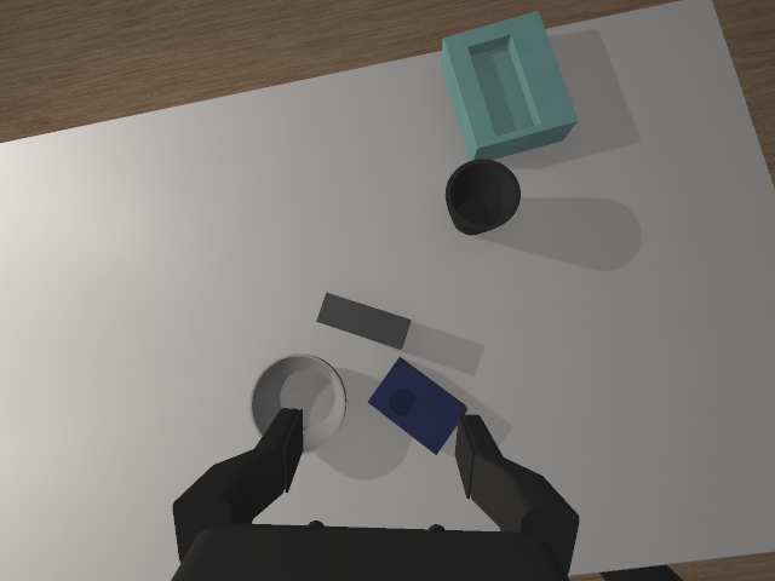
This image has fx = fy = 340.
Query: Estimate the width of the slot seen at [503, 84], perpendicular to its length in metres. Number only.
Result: 0.049
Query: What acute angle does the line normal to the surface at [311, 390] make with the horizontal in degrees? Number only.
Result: 90
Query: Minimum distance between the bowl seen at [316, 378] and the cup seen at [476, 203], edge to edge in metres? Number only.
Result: 0.191
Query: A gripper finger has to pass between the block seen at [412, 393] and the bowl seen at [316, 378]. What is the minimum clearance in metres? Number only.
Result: 0.021
